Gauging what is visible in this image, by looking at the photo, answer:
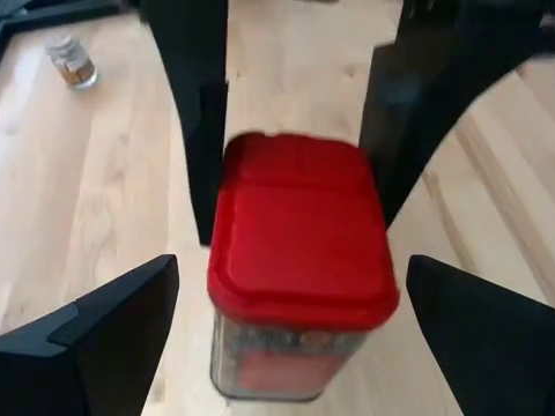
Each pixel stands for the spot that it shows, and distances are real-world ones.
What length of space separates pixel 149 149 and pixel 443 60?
343 mm

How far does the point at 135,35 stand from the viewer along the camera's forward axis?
51.5 centimetres

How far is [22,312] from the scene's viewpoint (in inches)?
11.80

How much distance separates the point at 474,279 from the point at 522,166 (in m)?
0.308

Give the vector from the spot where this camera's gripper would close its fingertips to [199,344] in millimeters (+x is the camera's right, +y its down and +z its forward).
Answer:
(-63, 82, 166)

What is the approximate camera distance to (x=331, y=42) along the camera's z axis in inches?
18.31

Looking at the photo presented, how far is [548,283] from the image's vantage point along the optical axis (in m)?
0.282

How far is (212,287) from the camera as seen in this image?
87mm

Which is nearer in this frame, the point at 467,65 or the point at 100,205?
the point at 467,65

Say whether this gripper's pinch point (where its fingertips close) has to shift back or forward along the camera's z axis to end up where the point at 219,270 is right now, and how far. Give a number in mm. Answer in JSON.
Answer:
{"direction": "back", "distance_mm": 22}

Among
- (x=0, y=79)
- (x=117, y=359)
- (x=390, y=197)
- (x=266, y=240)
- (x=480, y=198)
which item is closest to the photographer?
(x=117, y=359)

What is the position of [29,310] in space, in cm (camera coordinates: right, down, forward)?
(-20.8, 8.6, 30.0)

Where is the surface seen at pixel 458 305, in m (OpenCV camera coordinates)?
(0.041, 0.022, 0.086)

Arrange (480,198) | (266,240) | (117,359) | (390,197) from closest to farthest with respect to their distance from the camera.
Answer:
(117,359) → (266,240) → (390,197) → (480,198)

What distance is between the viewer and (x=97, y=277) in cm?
31.2

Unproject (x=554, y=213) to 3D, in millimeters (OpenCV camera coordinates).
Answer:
(224, 4, 313)

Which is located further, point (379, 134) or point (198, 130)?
point (379, 134)

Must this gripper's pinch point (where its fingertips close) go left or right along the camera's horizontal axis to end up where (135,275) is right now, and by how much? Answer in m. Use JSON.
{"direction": "left", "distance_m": 0.038}

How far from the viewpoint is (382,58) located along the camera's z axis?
5.30 inches

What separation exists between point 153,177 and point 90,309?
31.7 cm

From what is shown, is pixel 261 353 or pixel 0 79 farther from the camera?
pixel 0 79

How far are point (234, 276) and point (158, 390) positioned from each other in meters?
0.221

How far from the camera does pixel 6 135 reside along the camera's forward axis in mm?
423

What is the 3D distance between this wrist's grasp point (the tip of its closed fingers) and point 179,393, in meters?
0.198

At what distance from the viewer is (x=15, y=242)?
1.113 feet

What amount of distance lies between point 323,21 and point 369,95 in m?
0.407

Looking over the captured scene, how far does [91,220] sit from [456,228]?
1.062 feet
